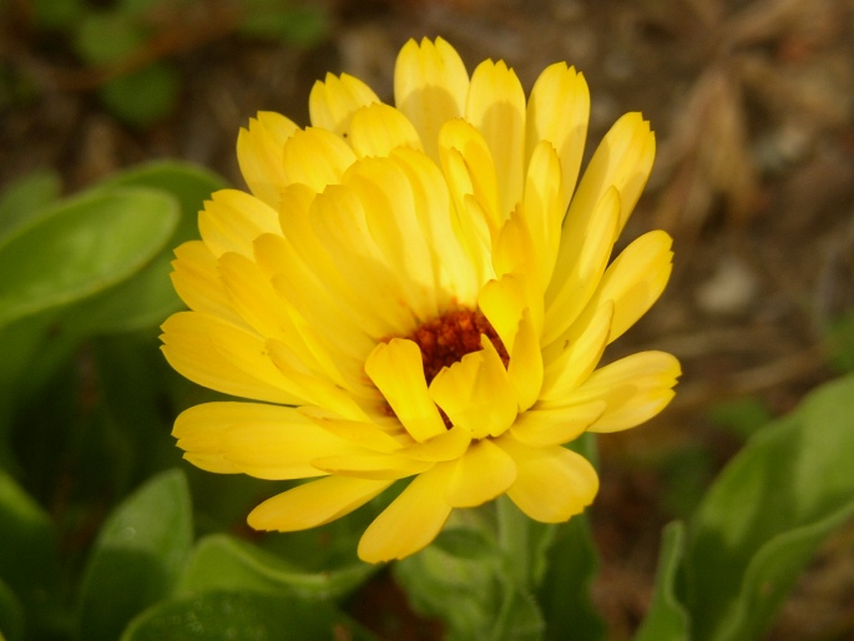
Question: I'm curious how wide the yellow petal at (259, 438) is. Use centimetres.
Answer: It's about 0.8 cm across.

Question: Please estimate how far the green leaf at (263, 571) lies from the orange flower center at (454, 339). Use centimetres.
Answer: About 3.9 cm, straight-line.

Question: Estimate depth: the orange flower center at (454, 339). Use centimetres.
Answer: The depth is 20.0 cm.

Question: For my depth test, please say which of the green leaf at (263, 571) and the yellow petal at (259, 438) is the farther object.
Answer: It would be the green leaf.

